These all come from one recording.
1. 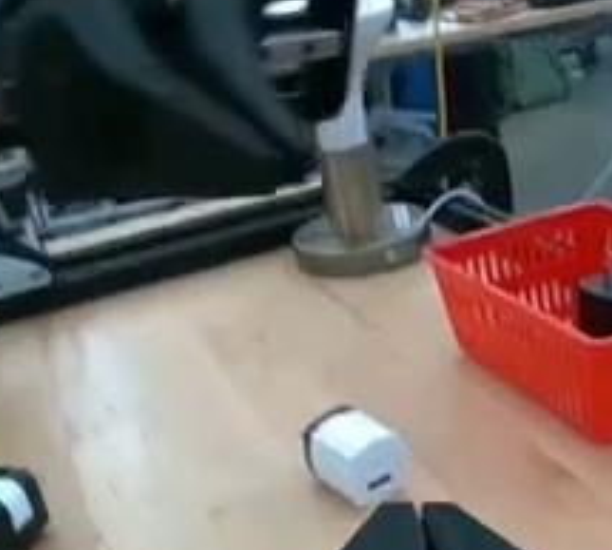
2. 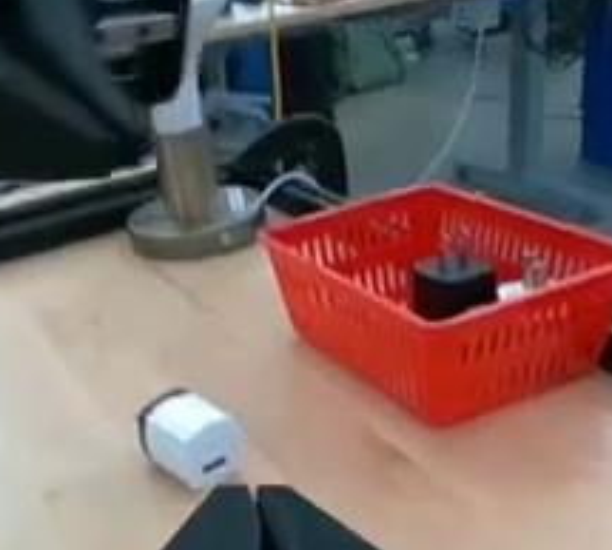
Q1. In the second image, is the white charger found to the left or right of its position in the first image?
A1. Left.

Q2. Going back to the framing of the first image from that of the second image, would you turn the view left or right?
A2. Left.

